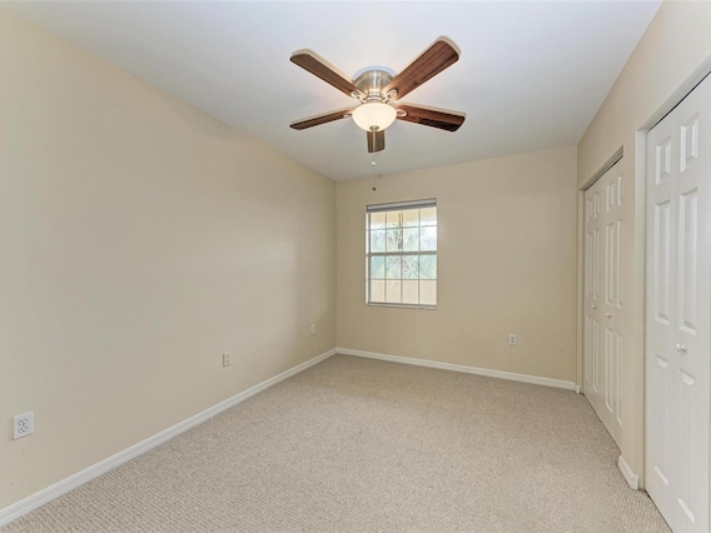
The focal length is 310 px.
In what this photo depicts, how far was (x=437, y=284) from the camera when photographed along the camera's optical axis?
3.87m

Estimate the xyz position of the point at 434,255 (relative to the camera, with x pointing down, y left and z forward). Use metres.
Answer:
(-0.14, -1.00, 3.95)

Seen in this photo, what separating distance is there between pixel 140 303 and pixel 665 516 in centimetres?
319

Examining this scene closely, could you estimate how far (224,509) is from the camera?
1.61m

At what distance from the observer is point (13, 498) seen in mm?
1571

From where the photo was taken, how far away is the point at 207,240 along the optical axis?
2638 mm

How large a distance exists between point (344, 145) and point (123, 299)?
7.63 ft

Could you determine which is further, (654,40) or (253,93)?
(253,93)

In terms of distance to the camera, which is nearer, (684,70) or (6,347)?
(684,70)

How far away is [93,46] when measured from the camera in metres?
1.83

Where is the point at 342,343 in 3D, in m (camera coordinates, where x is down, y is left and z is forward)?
(1.10, 0.19, 4.49)

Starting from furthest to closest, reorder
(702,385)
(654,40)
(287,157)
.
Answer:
(287,157), (654,40), (702,385)

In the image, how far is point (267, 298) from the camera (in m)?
3.29

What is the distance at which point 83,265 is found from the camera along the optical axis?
1.85 meters

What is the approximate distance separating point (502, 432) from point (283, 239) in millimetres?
2723

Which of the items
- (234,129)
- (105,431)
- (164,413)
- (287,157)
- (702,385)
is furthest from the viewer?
(287,157)

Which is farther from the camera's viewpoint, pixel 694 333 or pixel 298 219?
pixel 298 219

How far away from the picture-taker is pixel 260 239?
126 inches

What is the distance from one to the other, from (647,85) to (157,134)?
3017mm

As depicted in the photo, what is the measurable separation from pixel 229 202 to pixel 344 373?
2262 millimetres

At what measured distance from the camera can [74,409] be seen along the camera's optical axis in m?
1.81

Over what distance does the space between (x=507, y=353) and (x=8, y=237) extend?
4103 millimetres

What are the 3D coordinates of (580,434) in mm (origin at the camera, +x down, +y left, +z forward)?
(1244, -1662, 2326)
